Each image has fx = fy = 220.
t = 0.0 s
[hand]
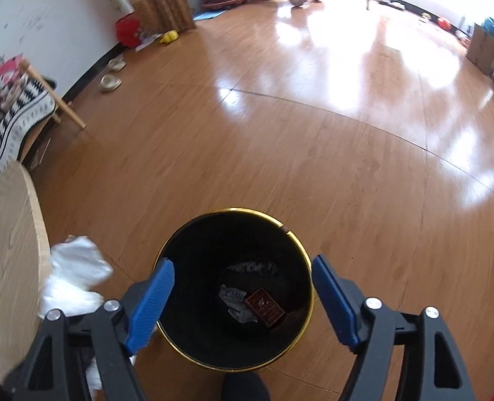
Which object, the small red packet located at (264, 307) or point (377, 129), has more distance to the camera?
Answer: point (377, 129)
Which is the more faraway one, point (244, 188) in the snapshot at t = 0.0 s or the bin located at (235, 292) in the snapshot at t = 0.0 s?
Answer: point (244, 188) in the snapshot at t = 0.0 s
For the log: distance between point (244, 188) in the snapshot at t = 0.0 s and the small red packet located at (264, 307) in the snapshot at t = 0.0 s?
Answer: about 33.3 centimeters
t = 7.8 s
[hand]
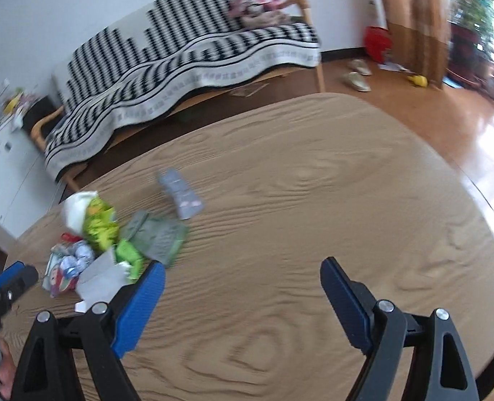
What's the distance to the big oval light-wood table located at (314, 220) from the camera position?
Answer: about 22.7 centimeters
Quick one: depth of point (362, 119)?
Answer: about 31.3 centimeters
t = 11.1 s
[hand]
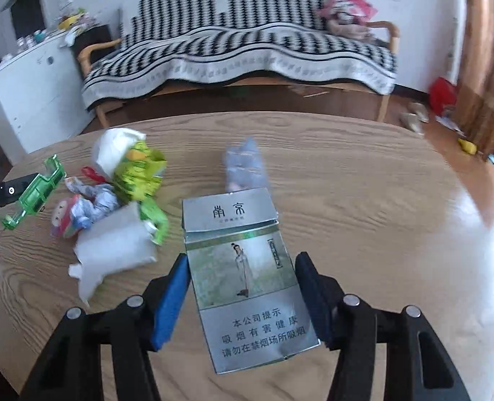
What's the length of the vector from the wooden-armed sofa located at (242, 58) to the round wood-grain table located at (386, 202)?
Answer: about 83.6 centimeters
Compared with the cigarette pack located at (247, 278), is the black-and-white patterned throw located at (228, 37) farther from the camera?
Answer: yes
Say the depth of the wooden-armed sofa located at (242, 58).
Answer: about 78.6 centimeters
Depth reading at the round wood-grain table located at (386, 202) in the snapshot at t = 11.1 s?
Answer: about 23.2 centimeters
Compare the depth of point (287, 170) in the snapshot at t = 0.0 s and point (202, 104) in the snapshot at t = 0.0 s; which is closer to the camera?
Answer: point (287, 170) in the snapshot at t = 0.0 s
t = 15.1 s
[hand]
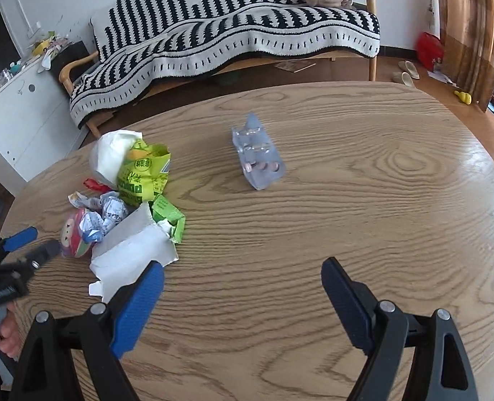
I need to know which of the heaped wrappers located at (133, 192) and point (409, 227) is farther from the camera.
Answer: the heaped wrappers located at (133, 192)
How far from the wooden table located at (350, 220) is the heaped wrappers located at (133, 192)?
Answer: about 21.5 centimeters
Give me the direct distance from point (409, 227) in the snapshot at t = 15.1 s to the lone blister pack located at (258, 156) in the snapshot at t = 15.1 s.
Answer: about 16.2 centimeters
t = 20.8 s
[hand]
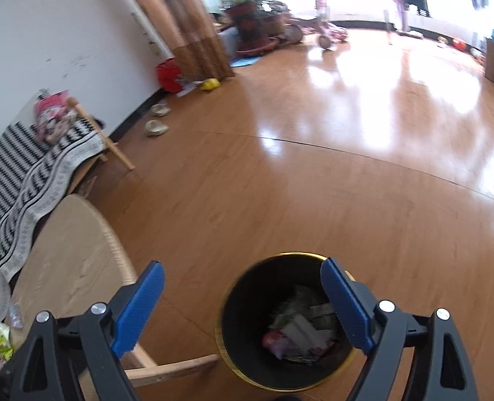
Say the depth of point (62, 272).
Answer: about 27.9 centimeters
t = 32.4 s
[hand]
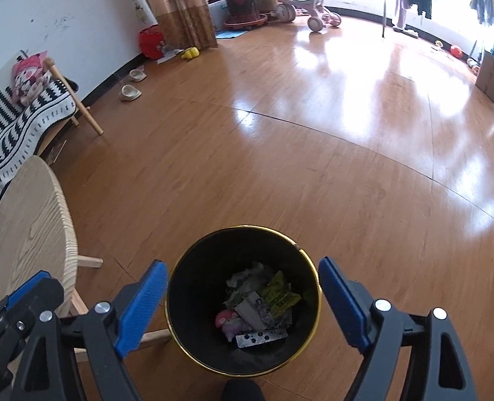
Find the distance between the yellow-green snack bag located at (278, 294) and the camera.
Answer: about 44.3 centimeters
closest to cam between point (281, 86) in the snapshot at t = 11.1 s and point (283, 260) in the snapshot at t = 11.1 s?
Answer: point (283, 260) in the snapshot at t = 11.1 s
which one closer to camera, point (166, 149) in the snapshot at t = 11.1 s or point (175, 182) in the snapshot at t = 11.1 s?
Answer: point (175, 182) in the snapshot at t = 11.1 s
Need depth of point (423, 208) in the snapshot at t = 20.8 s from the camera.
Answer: about 55.3 centimeters
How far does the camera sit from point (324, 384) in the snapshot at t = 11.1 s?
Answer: about 12.2 centimeters
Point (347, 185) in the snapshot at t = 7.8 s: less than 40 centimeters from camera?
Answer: yes
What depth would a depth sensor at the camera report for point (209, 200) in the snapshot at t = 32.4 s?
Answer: about 71.3 centimeters
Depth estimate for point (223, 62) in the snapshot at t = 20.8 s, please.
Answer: about 154.3 centimeters
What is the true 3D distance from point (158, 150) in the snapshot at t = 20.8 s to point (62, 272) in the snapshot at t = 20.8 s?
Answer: about 114.3 centimeters
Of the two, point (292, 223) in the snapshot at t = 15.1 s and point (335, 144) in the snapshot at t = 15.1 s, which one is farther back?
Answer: point (335, 144) in the snapshot at t = 15.1 s
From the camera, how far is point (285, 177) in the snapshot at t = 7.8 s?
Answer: about 27.5 centimeters
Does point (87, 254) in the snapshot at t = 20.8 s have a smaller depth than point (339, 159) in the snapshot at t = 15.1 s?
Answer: no
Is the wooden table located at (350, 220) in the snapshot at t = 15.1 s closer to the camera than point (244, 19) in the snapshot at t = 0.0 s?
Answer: yes
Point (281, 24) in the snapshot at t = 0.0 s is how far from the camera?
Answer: about 110.6 centimeters
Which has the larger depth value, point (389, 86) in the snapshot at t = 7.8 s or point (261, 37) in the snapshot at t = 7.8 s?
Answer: point (389, 86) in the snapshot at t = 7.8 s
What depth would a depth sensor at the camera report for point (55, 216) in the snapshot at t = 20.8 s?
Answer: about 42.7 centimeters
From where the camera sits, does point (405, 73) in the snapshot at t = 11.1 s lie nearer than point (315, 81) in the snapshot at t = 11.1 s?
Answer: no
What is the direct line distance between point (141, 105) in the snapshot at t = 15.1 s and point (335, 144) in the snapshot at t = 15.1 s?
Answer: about 164.9 centimeters
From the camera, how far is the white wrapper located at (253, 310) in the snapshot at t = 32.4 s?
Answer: about 45.2 centimeters
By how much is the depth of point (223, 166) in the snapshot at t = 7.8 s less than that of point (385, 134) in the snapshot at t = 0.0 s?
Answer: 30.9 centimeters
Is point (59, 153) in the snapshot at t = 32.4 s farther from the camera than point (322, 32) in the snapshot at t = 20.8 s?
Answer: no
